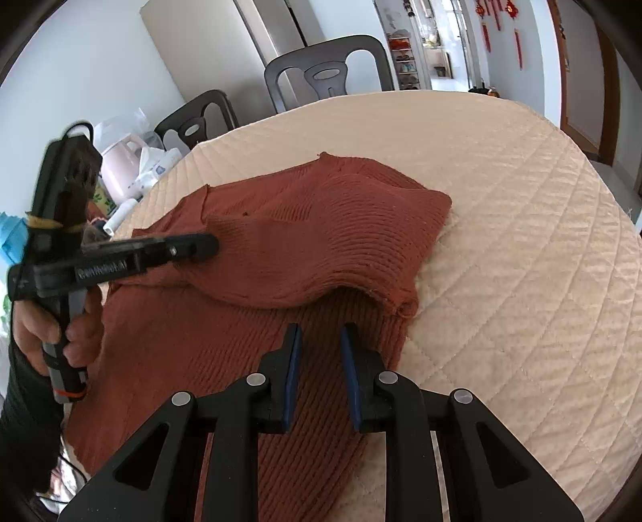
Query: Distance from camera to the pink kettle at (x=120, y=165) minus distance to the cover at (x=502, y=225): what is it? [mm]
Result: ~387 mm
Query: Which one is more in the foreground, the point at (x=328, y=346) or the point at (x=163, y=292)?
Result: the point at (x=328, y=346)
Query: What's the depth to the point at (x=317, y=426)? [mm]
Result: ~101 mm
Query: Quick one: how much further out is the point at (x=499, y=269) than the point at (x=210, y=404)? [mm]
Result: ~57 mm
